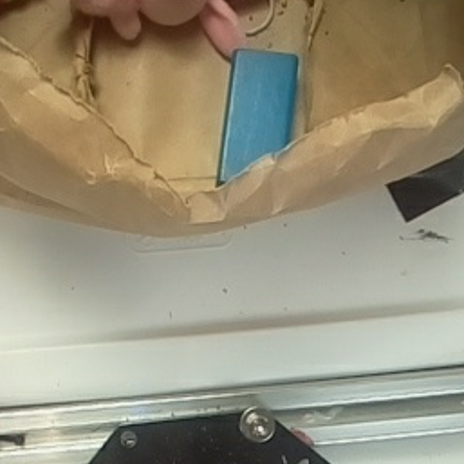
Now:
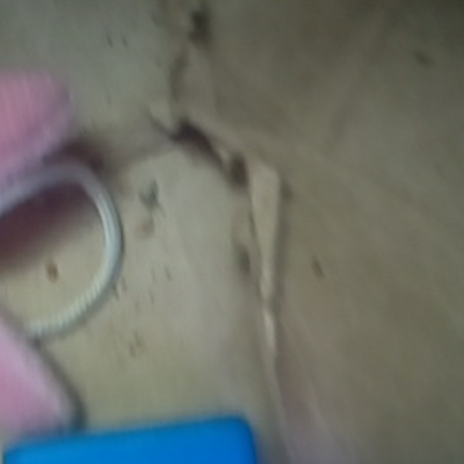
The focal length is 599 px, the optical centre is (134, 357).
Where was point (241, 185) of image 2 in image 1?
[311, 4]
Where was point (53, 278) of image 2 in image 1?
[250, 20]
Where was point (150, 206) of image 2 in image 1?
[284, 7]
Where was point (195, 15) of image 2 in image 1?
out of view
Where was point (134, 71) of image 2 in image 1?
out of view
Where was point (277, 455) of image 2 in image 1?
[301, 82]
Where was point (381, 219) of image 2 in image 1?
[349, 26]
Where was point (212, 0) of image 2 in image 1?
out of view
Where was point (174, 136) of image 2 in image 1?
out of view
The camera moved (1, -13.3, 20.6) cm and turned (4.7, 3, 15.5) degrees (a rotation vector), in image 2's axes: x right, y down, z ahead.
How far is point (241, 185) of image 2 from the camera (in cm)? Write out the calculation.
Match in image 1: (311, 4)
Lens distortion: too large to triangulate
Estimated depth ≈ 8.3 cm
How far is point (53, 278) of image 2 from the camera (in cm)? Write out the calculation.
Match in image 1: (250, 20)
Lens distortion: too large to triangulate
Estimated depth ≈ 8.3 cm
